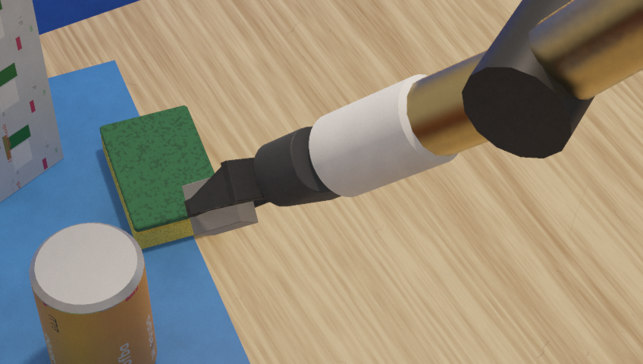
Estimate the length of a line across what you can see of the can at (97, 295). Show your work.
Actual size ≈ 7.2 cm
Edges: (36, 305), (148, 288)
Size in pixels = √((148 − 36)² + (305 − 288)²) = 113 px
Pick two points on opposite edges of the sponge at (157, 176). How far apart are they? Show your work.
Actual size ≈ 7.3 cm
Edges: (118, 190), (208, 159)
Size in pixels = √((208 − 118)² + (190 − 159)²) = 95 px
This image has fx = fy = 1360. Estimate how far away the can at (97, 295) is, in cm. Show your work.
Depth = focal length × actual size / size in pixels = 1360 × 7.2 / 113 = 86.7 cm
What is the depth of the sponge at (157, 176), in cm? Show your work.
Depth = focal length × actual size / size in pixels = 1360 × 7.3 / 95 = 104.5 cm
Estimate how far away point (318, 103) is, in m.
1.130
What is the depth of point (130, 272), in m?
0.877
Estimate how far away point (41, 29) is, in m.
1.406
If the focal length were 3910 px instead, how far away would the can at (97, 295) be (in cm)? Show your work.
Depth = focal length × actual size / size in pixels = 3910 × 7.2 / 113 = 249.1 cm
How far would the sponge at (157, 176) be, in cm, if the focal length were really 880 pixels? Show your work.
Depth = focal length × actual size / size in pixels = 880 × 7.3 / 95 = 67.6 cm
